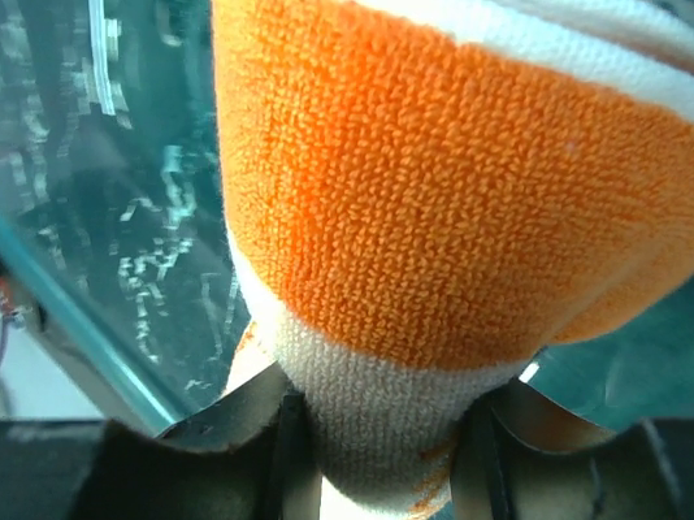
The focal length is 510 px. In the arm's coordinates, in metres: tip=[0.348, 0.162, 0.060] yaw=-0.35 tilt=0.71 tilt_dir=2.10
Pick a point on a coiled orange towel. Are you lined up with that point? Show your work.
Coiled orange towel: at (484, 152)
Spot straight below the gripper: (468, 264)
Offset right in the image ≈ 0.044 m
Offset up in the image ≈ 0.066 m
Image right, in the arm's axes = (cos(yaw), sin(yaw)) = (cos(-0.35), sin(-0.35)) = (0.939, -0.343)
Image up, in the arm's axes = (-sin(yaw), cos(yaw)) = (0.343, 0.939)
Move = offset right * image right + offset up * image up = 0.044 * (0.939, -0.343) + 0.066 * (0.343, 0.939) = (0.064, 0.047) m
New position = tip + move = (0.348, 0.162) + (0.064, 0.047) = (0.412, 0.209) m
Length of the move = sqrt(0.064^2 + 0.047^2) = 0.079 m
Lined up (within 0.02 m)? 0.079 >= 0.02, so no
